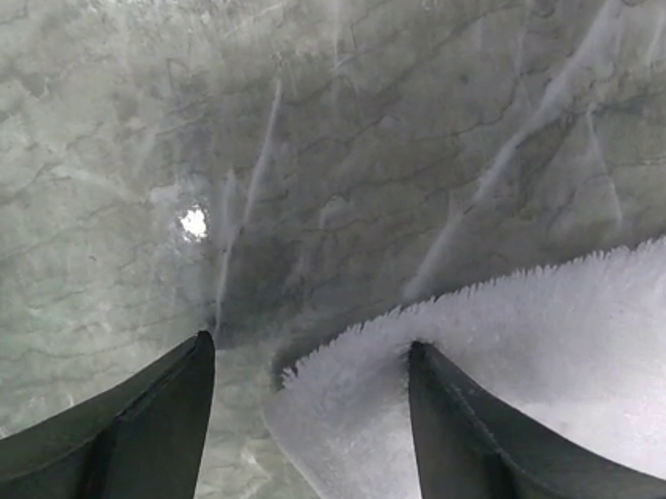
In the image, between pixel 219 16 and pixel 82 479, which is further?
pixel 219 16

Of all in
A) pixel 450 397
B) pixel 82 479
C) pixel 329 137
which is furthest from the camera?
pixel 329 137

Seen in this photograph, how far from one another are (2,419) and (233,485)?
6.8 centimetres

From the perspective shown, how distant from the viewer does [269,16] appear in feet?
0.39

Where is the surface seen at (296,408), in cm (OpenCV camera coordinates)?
(-1.0, 4.2, 15.9)

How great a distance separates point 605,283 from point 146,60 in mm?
110

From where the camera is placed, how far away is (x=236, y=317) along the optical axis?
151 mm

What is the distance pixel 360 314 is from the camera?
150 millimetres

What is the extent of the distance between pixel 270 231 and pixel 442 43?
5.4 centimetres

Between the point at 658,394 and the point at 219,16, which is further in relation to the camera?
the point at 658,394

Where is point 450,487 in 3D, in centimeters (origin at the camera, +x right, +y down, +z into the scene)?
(1.9, 3.9, 10.0)

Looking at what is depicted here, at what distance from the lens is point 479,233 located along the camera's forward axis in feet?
0.45

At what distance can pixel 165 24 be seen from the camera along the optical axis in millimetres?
121

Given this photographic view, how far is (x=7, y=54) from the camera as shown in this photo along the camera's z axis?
125 mm

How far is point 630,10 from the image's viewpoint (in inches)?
4.58

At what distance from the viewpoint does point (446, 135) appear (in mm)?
129

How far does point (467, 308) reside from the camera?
0.475 feet

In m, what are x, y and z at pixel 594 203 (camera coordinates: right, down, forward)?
(0.057, -0.010, 0.134)

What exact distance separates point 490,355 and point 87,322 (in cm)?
10.1

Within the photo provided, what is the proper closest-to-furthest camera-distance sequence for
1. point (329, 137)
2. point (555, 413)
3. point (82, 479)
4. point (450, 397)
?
point (82, 479), point (450, 397), point (329, 137), point (555, 413)

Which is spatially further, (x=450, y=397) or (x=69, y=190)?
(x=69, y=190)

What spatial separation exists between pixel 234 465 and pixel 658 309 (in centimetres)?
11.9

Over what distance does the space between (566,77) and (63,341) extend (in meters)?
0.13
